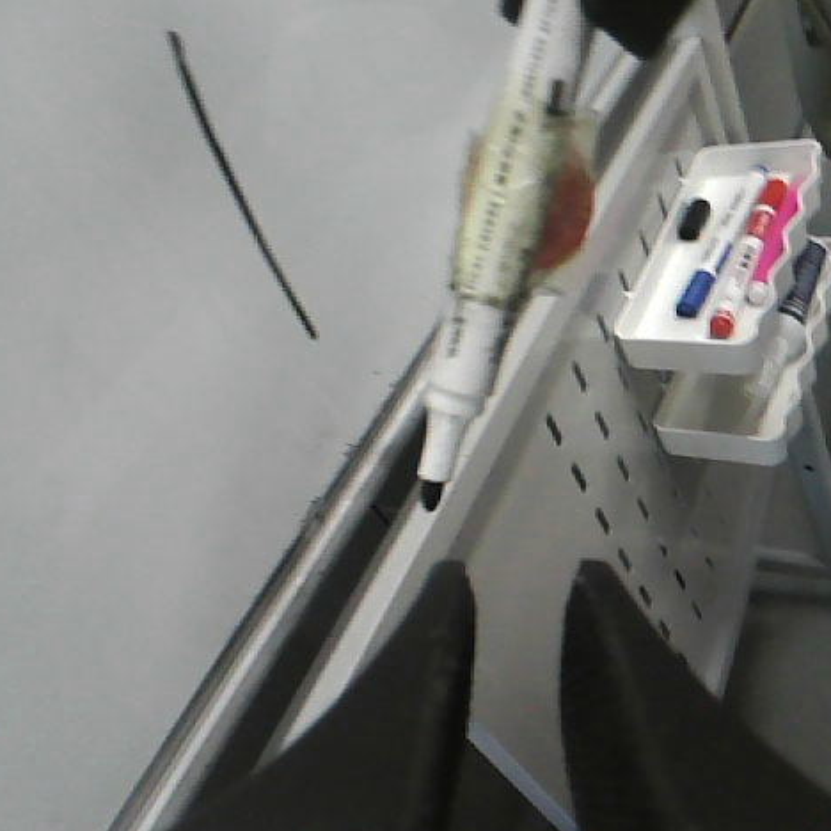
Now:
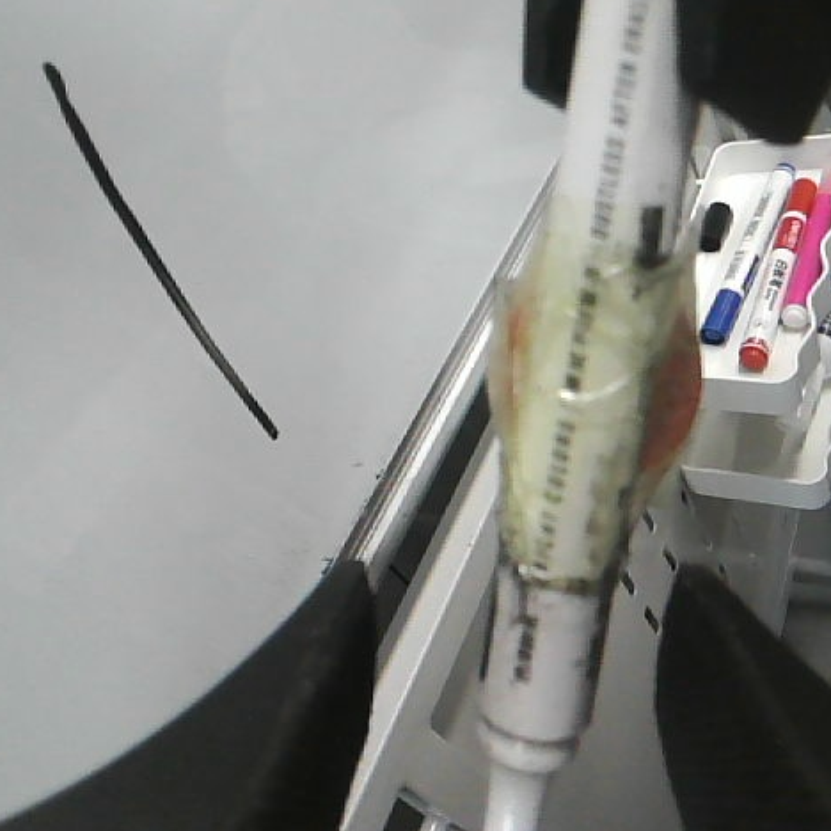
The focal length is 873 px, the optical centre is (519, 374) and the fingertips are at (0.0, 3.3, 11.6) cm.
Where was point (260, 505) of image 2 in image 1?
[301, 391]
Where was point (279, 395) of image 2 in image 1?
[320, 306]
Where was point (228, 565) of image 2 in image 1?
[275, 433]
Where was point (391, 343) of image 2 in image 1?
[407, 278]
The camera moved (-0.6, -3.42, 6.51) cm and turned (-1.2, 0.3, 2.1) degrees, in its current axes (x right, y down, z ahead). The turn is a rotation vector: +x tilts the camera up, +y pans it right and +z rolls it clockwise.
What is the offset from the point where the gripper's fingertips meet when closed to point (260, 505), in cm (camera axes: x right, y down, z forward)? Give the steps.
Same point in image 1: (301, 391)
Lens distortion: small
Without the rotation = (301, 391) rotated by (1.2, -0.3, -2.1) degrees = (297, 381)
Disparity in y = 381 - 505 = -124 px
Pixels from centre = 381 - 374 = 7 px
Depth = (focal length * move down - pixels from centre * move ahead) / disparity = (873 * (-3.42) - 7 * 6.51) / (-124) = (-2985.66 - 45.57) / (-124) = -3031.23 / (-124) = 24.4 cm
Right of the camera = (x - centre x) * depth / focal length = (260 - 519) * 24.4 / 873 = -7.2 cm
Down from the camera = (y - centre y) * depth / focal length = (505 - 374) * 24.4 / 873 = 3.7 cm
Offset = (right, down, depth) - fingertips = (-7.2, 3.7, 24.4) - (0.0, 3.3, 11.6) = (-7.2, 0.4, 12.8) cm
Is that point where the fingertips would close? no
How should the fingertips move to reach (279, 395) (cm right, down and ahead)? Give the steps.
Same point in image 1: (320, 306)
Lens distortion: small
Without the rotation = (320, 306) rotated by (1.2, -0.3, -2.1) degrees = (312, 295)
Disparity in y = 295 - 395 = -100 px
Pixels from centre = 295 - 374 = -79 px
Depth = (focal length * move down - pixels from centre * move ahead) / disparity = (873 * (-3.42) - (-79) * 6.51) / (-100) = (-2985.66 - (-514.29)) / (-100) = -2471.37 / (-100) = 24.7 cm
Right of the camera = (x - centre x) * depth / focal length = (279 - 519) * 24.7 / 873 = -6.8 cm
Down from the camera = (y - centre y) * depth / focal length = (395 - 374) * 24.7 / 873 = 0.6 cm
Offset = (right, down, depth) - fingertips = (-6.8, 0.6, 24.7) - (0.0, 3.3, 11.6) = (-6.8, -2.7, 13.1) cm
Is that point where the fingertips would close? no
